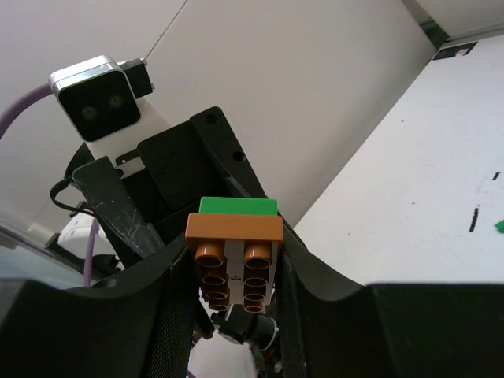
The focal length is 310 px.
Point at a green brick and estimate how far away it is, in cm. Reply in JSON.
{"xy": [210, 205], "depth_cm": 12.5}
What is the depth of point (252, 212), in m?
0.123
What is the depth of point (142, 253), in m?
0.158
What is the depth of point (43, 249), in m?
0.798
